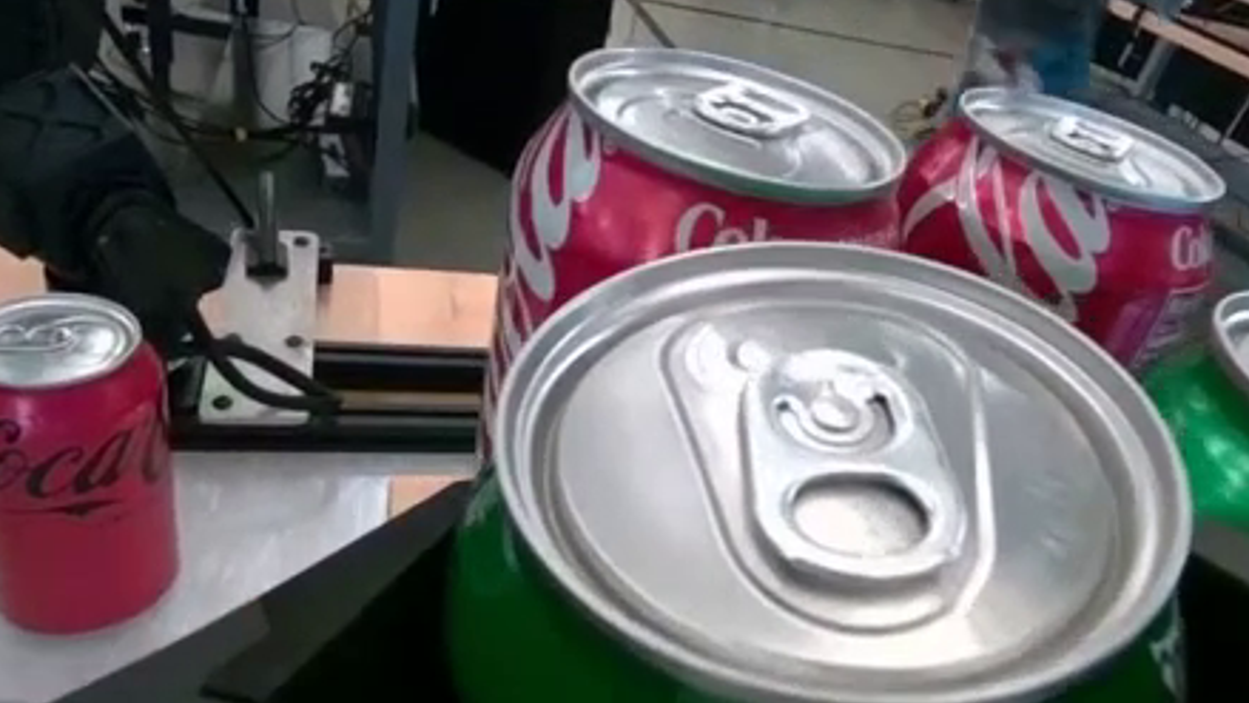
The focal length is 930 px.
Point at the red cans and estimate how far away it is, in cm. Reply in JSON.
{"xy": [704, 180], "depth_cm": 12.5}
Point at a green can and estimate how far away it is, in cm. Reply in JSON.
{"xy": [832, 610], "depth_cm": 6.6}
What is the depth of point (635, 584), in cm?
6.6
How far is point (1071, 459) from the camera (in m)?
0.08
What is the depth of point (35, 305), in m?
0.32
